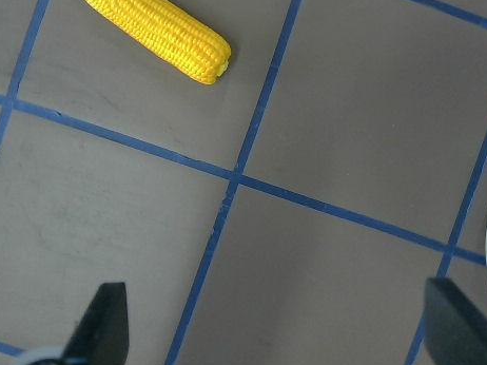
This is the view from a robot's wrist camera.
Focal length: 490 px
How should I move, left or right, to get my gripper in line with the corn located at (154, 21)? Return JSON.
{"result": "left"}
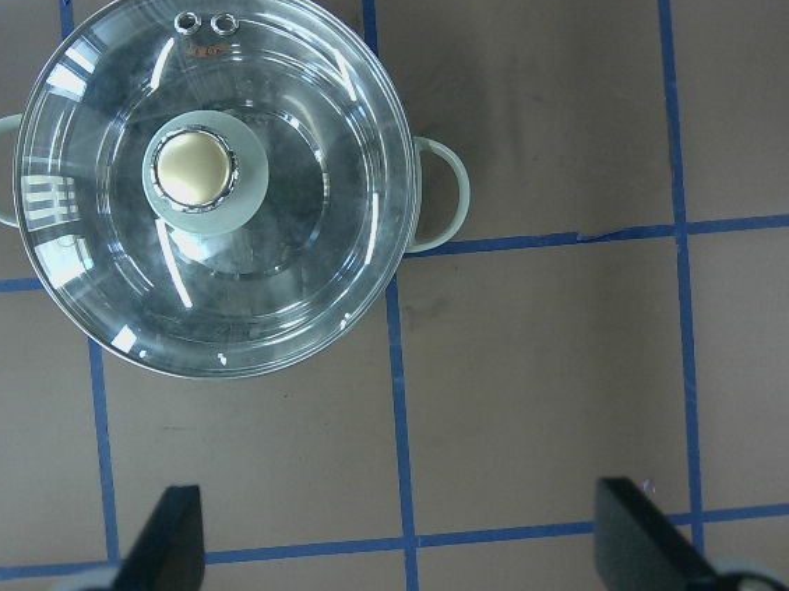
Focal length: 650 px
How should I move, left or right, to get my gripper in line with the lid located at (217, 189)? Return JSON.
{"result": "left"}
